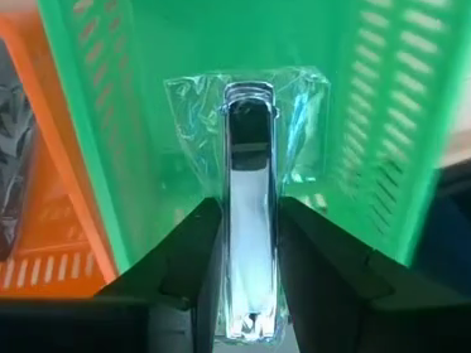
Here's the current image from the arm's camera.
Query: If a spotlight crossed the photo starting at the left edge, would it light the green basket at (385, 101) before or after lighting the centre?
A. after
B. before
Result: A
Query: If the green basket at (385, 101) were pushed to the right in the image, would it end up nearer the photo's centre?
A. yes
B. no
Result: B
